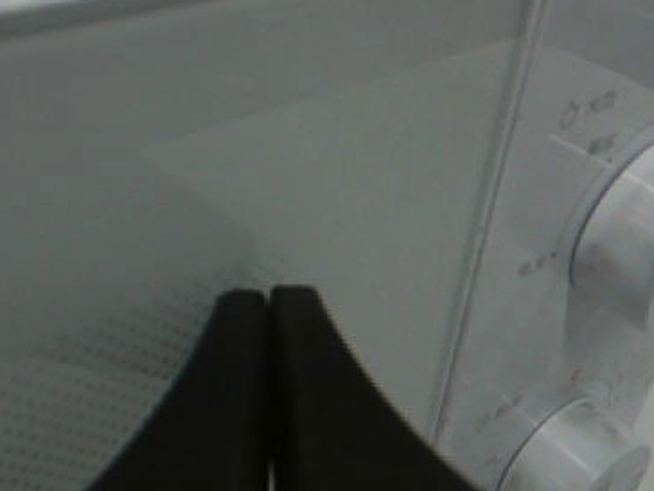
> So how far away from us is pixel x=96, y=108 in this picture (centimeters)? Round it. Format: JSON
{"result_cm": 10}
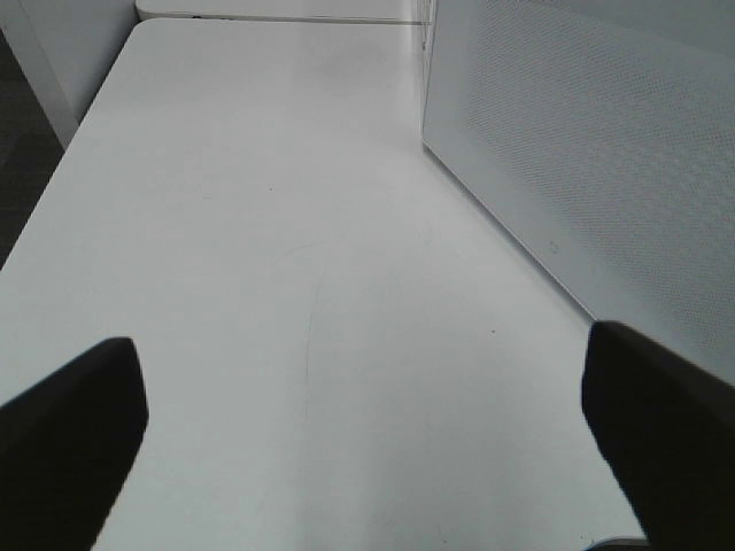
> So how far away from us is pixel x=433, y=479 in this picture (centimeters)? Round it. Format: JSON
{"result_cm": 35}
